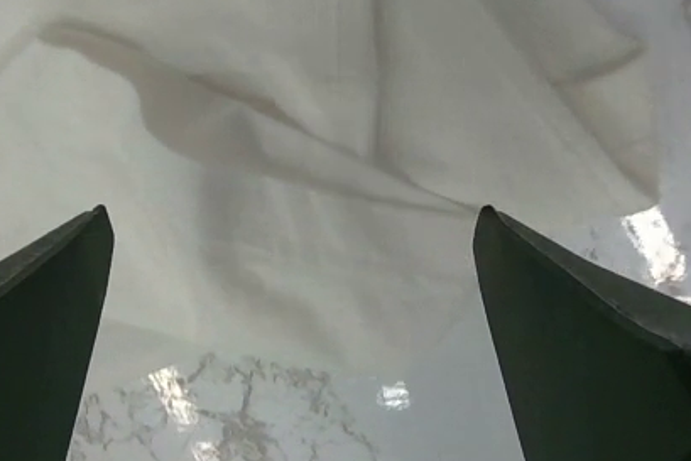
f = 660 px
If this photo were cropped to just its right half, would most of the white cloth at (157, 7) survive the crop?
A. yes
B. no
B
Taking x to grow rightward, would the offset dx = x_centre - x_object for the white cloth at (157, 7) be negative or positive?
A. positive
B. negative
A
